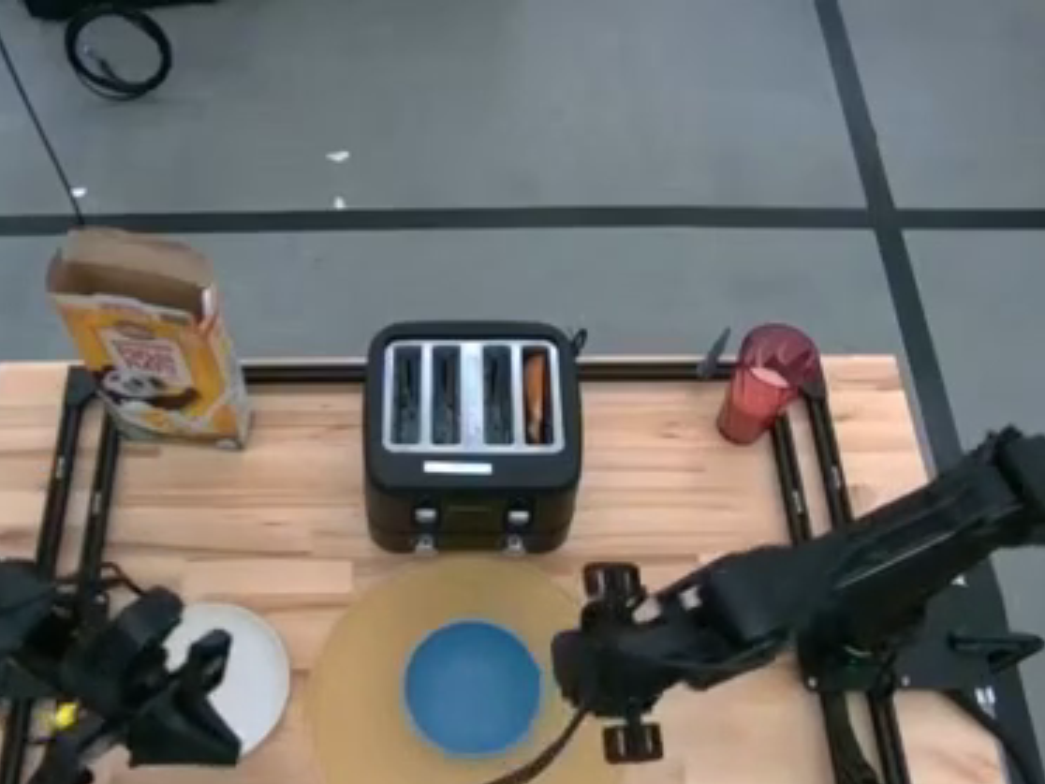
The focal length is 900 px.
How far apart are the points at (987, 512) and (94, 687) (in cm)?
66.2
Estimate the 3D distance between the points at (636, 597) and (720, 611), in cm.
16.8
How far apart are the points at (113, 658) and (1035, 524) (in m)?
0.681
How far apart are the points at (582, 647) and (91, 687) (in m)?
0.376
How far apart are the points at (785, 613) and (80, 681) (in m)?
0.525
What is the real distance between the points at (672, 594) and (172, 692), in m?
0.398
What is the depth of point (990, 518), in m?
0.634
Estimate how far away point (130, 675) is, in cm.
67.0
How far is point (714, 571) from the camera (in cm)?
67.0
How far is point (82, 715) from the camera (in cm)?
61.7
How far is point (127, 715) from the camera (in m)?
0.644
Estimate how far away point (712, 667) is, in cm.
68.2
